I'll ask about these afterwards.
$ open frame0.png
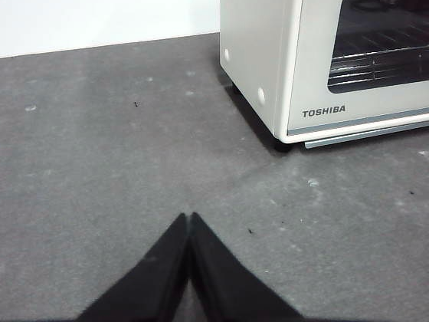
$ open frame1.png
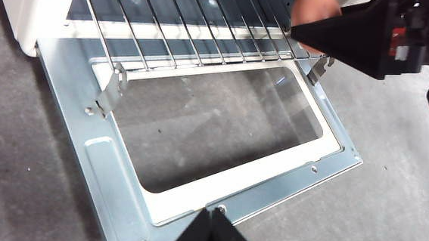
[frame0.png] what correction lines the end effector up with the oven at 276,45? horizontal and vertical 7.2 centimeters right, then 4.1 centimeters up
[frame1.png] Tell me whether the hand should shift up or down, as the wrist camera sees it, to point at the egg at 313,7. up
